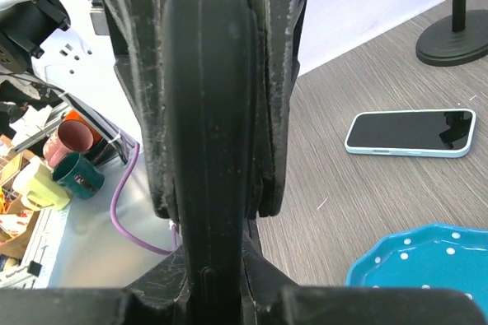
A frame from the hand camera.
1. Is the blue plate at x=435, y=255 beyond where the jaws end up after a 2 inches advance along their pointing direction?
Yes
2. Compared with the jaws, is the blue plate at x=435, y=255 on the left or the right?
Right
